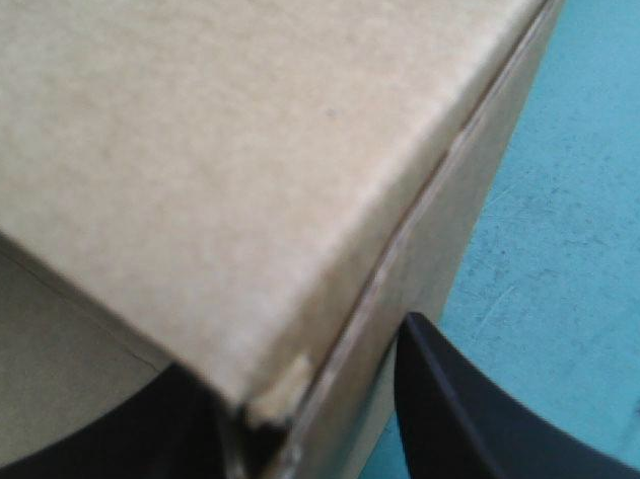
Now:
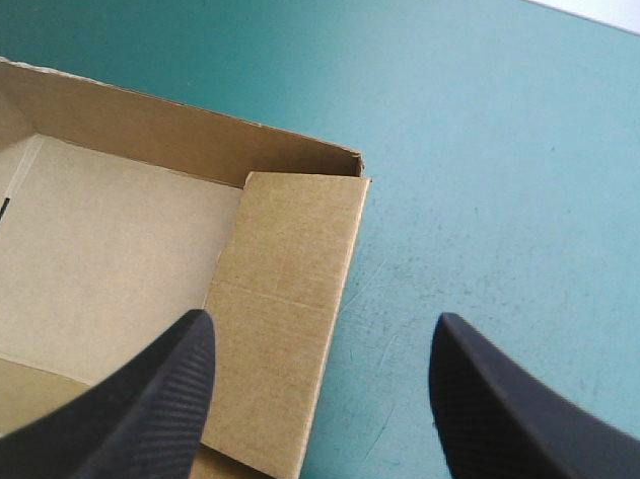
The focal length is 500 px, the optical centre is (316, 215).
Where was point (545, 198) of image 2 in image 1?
out of view
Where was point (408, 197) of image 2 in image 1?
[562, 115]
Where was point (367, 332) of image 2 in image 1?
[468, 273]
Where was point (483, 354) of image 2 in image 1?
on the gripper
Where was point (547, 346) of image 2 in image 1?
out of view
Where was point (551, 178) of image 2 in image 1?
out of view
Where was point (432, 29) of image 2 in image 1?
out of view
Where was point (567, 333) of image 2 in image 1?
out of view
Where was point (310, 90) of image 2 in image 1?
out of view
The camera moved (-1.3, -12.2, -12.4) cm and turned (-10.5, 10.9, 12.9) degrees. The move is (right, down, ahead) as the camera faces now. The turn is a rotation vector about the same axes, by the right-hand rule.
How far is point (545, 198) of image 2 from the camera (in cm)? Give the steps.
Match in image 1: out of view, so can't triangulate
Estimated depth ≈ 42.2 cm
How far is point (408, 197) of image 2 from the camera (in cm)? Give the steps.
Match in image 1: (562, 115)
Lens distortion: small
Without the rotation = (562, 115) rotated by (10.5, -10.9, -12.9) degrees = (427, -17)
Disparity in y = -17 − 197 = -214 px
Pixels from centre = -17 − 215 = -232 px
Depth = (focal length × move down − pixels from centre × move ahead) ÷ disparity = (500 × (-12.2) − (-232) × (-12.4)) ÷ (-214) = (-6100 − 2876.8) ÷ (-214) = -8976.8 ÷ (-214) = 41.9 cm
